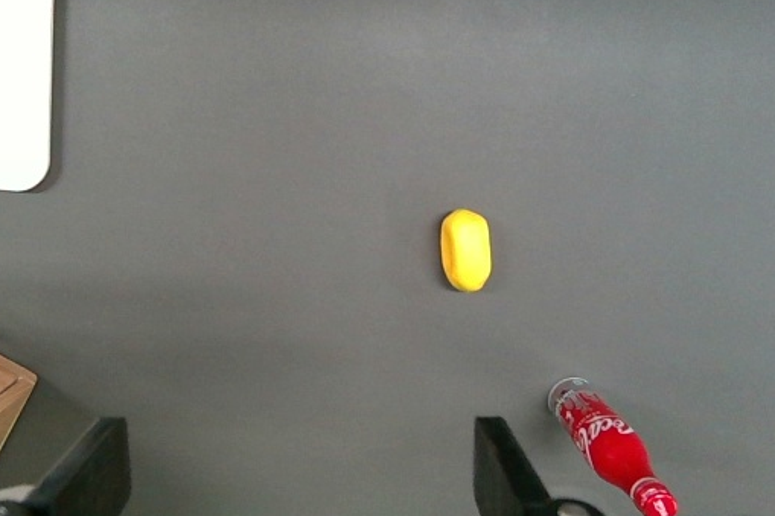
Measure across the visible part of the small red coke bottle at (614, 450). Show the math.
True size ≈ 4.9 cm
Edge pixels: (594, 469), (634, 432)
Apparent size = √((634 − 594)² + (469 − 432)²) = 54 px
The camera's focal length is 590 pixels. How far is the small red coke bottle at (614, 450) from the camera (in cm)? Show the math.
Depth = focal length × true size / apparent size = 590 × 4.9 / 54 = 53.5 cm
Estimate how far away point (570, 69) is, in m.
0.573
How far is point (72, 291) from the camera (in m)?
0.615
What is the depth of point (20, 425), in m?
0.643
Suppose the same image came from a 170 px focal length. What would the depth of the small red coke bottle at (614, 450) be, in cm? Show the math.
Depth = focal length × true size / apparent size = 170 × 4.9 / 54 = 15.4 cm
